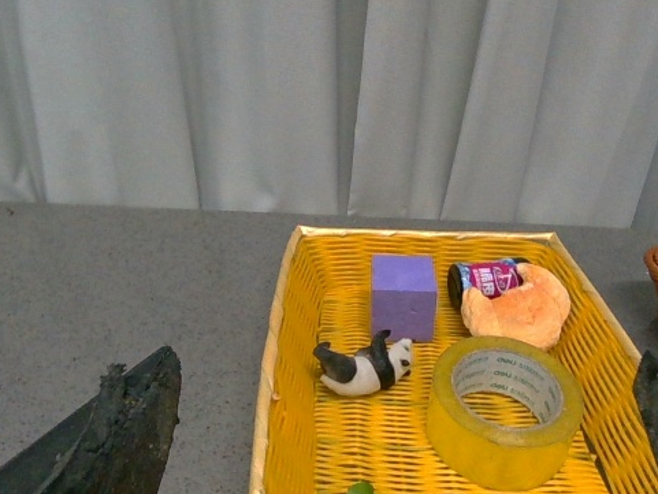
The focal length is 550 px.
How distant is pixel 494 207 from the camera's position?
70.9cm

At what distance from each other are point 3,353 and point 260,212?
33.6 cm

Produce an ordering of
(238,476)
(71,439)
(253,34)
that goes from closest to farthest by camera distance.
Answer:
(71,439) → (238,476) → (253,34)

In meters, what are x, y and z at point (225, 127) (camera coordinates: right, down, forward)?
(-0.127, -0.146, 0.683)

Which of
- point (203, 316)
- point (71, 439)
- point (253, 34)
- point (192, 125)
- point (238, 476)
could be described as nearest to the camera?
point (71, 439)

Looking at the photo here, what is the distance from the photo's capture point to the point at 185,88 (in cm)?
65.3

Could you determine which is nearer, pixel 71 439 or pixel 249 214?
pixel 71 439

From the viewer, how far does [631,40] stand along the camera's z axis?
1.944 ft

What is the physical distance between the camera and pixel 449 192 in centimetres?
69.2

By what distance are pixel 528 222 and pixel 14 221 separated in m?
0.659

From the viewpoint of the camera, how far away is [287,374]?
16.01 inches

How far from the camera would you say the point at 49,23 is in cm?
61.7

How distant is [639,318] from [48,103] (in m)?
0.709

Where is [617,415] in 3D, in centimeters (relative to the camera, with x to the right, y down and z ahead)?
(21.7, 12.6, 39.5)

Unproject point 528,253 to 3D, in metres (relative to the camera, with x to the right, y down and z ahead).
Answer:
(0.210, 0.007, 0.566)

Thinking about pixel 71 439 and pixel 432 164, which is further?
pixel 432 164

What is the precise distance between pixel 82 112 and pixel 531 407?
1.940 feet

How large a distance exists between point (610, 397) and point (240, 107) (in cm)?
50.2

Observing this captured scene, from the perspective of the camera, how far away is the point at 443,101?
64.6cm

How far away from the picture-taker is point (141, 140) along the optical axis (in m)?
0.672

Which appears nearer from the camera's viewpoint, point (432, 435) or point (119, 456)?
point (119, 456)

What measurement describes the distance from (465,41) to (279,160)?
25.7 centimetres

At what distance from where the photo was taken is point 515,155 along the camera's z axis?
0.665 m
